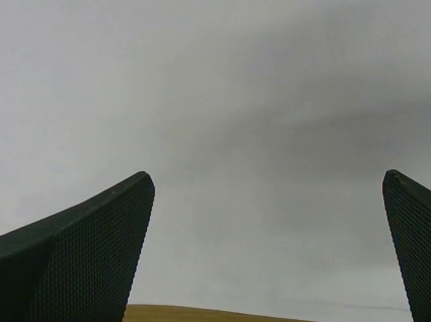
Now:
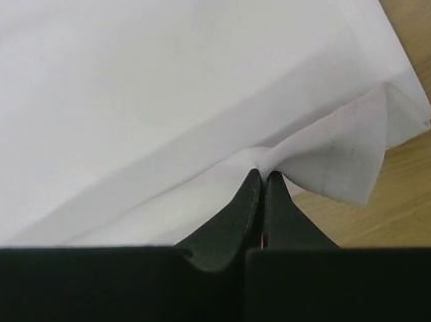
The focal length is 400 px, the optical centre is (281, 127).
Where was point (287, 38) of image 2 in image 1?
out of view
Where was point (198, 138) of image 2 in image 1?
[227, 48]
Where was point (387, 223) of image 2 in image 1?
hidden
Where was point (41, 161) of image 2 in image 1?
[26, 6]
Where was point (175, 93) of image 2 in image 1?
out of view
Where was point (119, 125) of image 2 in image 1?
out of view
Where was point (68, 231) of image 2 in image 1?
[35, 97]
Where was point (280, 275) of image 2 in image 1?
on the gripper
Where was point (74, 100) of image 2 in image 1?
out of view
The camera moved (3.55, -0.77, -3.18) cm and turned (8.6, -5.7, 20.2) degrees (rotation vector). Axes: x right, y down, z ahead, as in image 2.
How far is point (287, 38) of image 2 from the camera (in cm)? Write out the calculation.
Same point in image 1: out of view, so can't triangulate
Depth ≈ 21.1 cm
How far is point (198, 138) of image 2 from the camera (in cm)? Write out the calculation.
Same point in image 1: (227, 48)
Lens distortion: small
Corrected for the turn = (227, 48) rotated by (-8.6, 5.7, -20.2) degrees = (254, 124)
Disparity in x = 254 - 198 = 56 px
Pixels from centre = 254 - 281 = -27 px
Depth = (focal length * move right - pixels from centre * move ahead) / disparity = (400 * 3.55 - (-27) * (-3.18)) / 56 = (1420 - 85.86) / 56 = 1334.14 / 56 = 23.8 cm
